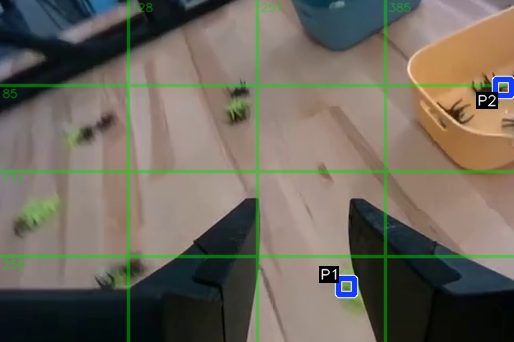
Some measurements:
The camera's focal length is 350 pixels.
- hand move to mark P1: Right 0.037m, down 0.114m, forward 0.100m
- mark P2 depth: 0.300m
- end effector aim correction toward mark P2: Right 0.186m, up 0.008m
